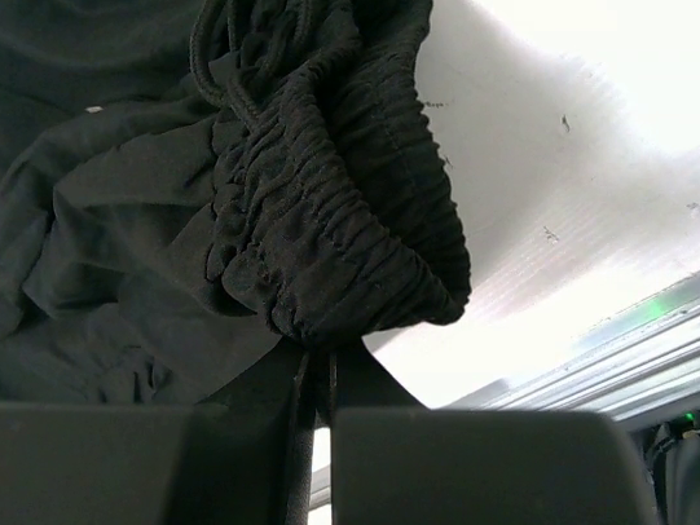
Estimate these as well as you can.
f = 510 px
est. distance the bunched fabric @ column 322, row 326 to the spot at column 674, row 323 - 184 millimetres
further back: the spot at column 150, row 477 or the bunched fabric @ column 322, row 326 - The bunched fabric @ column 322, row 326
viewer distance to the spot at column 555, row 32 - 184 millimetres
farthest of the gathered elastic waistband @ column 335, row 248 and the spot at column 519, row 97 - The spot at column 519, row 97
